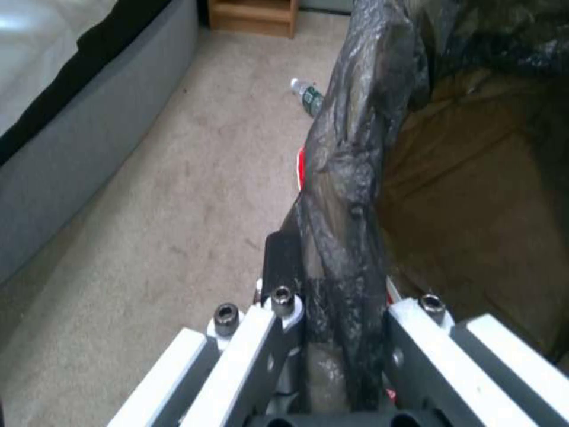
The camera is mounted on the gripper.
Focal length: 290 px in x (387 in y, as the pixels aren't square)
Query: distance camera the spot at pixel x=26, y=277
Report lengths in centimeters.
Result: 60.2 centimetres
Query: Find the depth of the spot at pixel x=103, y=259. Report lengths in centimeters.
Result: 65.0 centimetres
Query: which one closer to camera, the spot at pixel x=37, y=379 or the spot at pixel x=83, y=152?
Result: the spot at pixel x=37, y=379
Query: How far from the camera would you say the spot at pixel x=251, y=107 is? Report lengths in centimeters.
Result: 102.3 centimetres
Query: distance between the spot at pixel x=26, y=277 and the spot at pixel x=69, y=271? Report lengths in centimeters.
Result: 8.2 centimetres
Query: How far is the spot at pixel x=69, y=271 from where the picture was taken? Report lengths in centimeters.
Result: 61.4 centimetres
